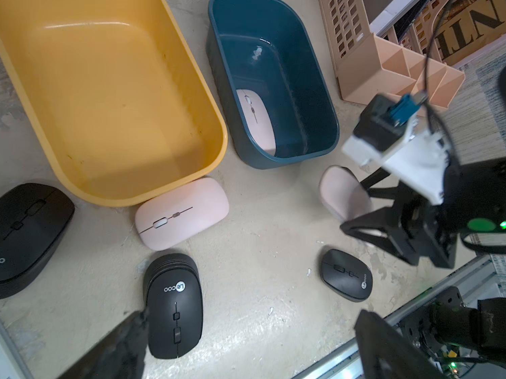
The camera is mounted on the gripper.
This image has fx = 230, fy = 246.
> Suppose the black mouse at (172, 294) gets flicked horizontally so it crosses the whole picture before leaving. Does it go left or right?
right
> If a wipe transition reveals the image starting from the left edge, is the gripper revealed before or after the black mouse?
after
